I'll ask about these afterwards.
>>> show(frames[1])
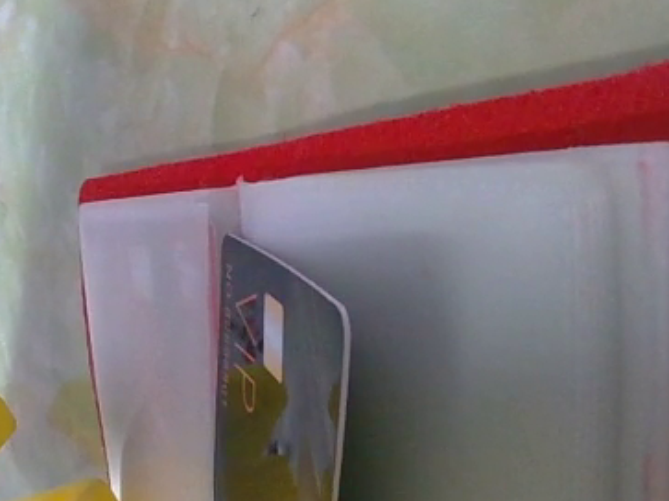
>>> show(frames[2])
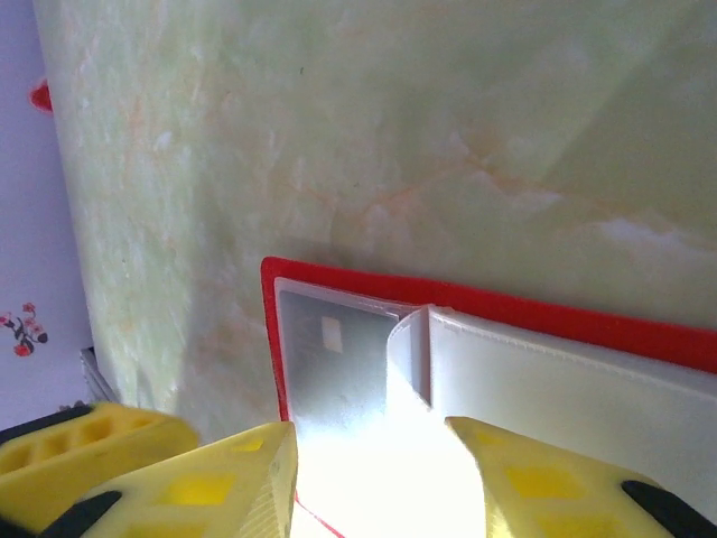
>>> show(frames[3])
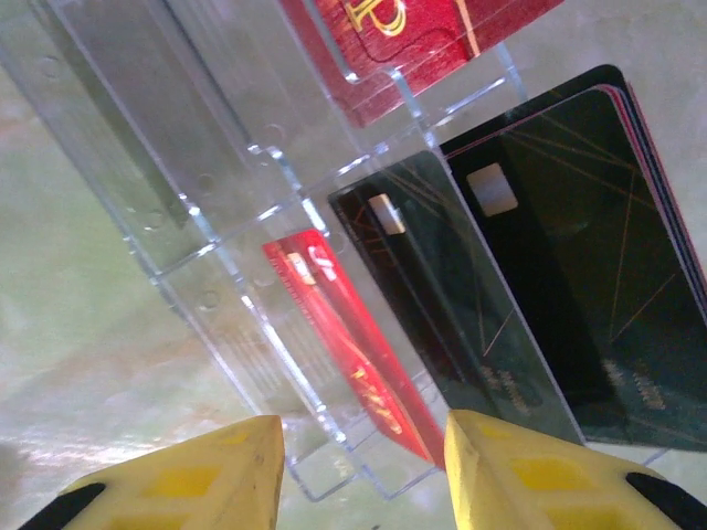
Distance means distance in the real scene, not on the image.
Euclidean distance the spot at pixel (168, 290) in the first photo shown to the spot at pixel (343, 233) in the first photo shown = 53 mm
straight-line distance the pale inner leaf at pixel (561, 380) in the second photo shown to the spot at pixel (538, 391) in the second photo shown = 6 mm
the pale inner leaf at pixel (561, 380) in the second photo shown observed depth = 90 mm
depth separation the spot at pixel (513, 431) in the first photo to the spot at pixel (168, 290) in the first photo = 60 mm
